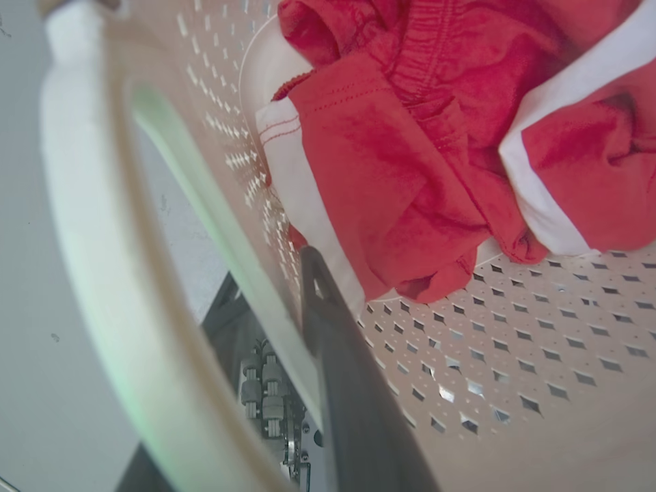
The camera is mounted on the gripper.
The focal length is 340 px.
- I need to know: is the spot at (547, 108) over 8 cm from the camera?
- yes
- The spot at (514, 153) is less than 40 cm from camera, true?
- yes
- The spot at (514, 153) from the spot at (52, 254), distance?
- 50.5 cm
- So which is further, the spot at (30, 206) or the spot at (457, 214)?
- the spot at (30, 206)
- Estimate the distance between the camera and the spot at (52, 254).
- 39.4 cm
- How far away does the spot at (18, 245) sit from the point where this was shot?
- 38.5 cm
